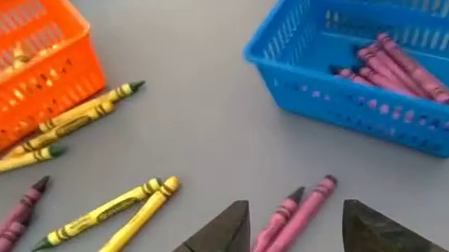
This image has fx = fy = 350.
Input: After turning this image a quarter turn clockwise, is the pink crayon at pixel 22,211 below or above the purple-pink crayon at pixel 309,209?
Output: above
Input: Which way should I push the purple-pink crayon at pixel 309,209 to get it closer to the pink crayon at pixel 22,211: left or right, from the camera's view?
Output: left
